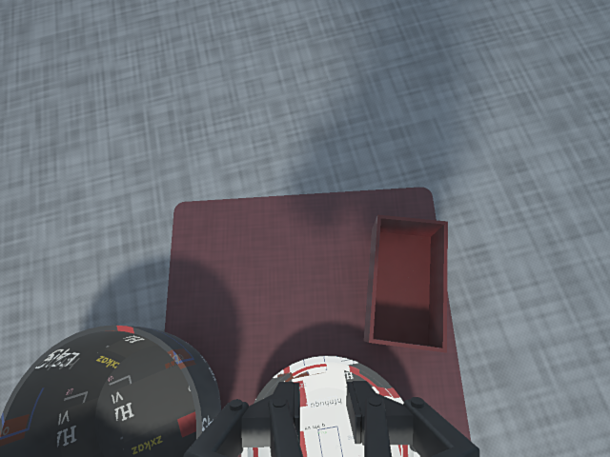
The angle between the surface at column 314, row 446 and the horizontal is 0 deg.
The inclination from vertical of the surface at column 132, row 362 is 89 deg.
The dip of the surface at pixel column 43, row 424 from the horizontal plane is 84 deg.
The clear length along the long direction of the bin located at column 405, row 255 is 8.6 cm.
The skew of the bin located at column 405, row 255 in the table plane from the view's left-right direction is 83 deg.
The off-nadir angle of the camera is 17 deg.
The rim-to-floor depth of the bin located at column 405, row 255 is 3.5 cm.
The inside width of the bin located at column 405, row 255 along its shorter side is 4.5 cm.
